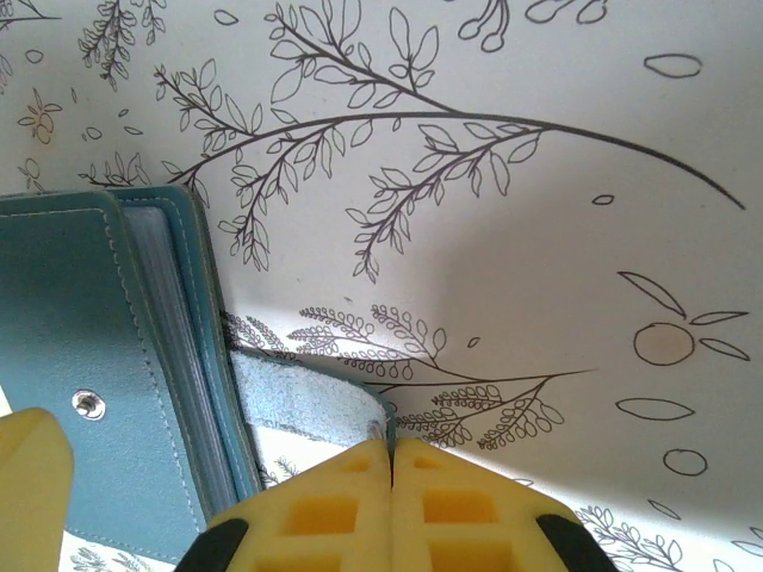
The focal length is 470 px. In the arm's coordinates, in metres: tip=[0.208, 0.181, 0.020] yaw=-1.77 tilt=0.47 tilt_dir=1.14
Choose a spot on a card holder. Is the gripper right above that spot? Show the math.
Card holder: pixel (91, 352)
Spot straight below the gripper: (412, 431)
Error right in the picture ≈ -0.072 m
Error up in the picture ≈ 0.015 m
Picture right, in the arm's axes = (cos(yaw), sin(yaw)) = (cos(-1.77), sin(-1.77)) = (-0.198, -0.980)
Picture up, in the arm's axes = (-sin(yaw), cos(yaw)) = (0.980, -0.198)
Move = error right * picture right + error up * picture up = -0.072 * (-0.198, -0.980) + 0.015 * (0.980, -0.198) = (0.029, 0.068) m
Goal = tip + move = (0.208, 0.181) + (0.029, 0.068) = (0.237, 0.249) m
Length of the move = sqrt(0.029^2 + 0.068^2) = 0.074 m
Lined up (within 0.02 m)? 0.074 >= 0.02, so no
